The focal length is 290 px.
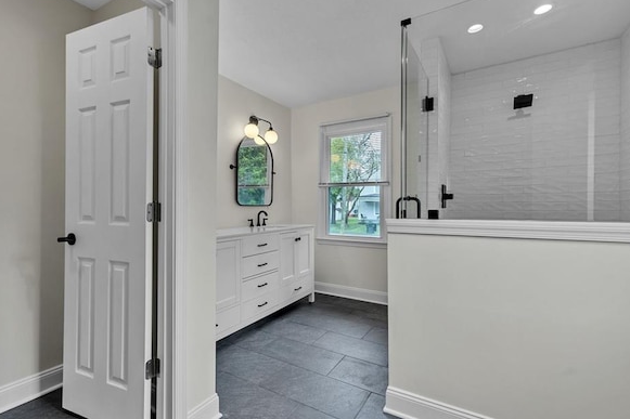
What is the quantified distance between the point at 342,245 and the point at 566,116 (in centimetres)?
248

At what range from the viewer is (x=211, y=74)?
1514 mm

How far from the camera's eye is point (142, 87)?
4.37ft

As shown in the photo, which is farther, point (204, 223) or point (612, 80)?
point (612, 80)

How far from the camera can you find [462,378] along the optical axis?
1382mm

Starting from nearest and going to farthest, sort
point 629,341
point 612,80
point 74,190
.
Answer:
point 629,341 → point 74,190 → point 612,80

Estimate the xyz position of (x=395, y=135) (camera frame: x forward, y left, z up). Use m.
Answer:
(3.36, -0.94, 0.86)

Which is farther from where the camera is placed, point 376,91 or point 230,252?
point 376,91

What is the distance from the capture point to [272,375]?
6.23ft

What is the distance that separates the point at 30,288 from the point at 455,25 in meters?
3.22

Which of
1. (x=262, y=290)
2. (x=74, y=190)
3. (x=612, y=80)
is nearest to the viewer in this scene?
(x=74, y=190)

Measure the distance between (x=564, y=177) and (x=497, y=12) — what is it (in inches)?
47.7

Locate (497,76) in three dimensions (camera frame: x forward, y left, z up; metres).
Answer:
(2.27, -1.43, 1.05)

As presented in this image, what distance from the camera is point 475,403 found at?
1348 mm

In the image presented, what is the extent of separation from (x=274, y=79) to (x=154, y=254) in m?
2.41

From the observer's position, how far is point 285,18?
2116 millimetres

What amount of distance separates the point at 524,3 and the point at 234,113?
102 inches

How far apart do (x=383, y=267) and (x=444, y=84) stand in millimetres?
2047

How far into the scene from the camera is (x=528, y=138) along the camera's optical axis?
7.11 ft

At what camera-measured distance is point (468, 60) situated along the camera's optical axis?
2.29 m

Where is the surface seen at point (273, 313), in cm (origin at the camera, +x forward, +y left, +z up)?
(299, 43, -110)

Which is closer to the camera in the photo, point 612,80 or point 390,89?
point 612,80

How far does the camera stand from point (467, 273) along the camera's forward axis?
1.38m
